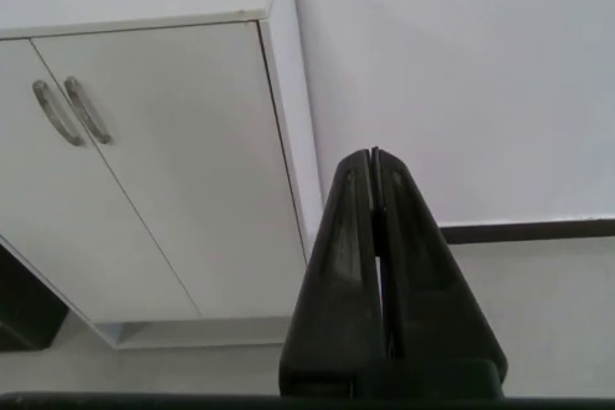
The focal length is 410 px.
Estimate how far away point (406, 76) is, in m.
0.90
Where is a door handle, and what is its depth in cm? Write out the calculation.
Position in the image: (83, 107)
Edges: (66, 78), (104, 143)
Span in the image = √((104 − 66)² + (143 − 78)²) = 75 px
Real span ≈ 11.4 cm
Depth = focal length × real span ÷ span in the image = 410 × 11.4 ÷ 75 = 62.3 cm
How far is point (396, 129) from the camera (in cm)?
102.2
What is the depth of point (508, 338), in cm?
101.6
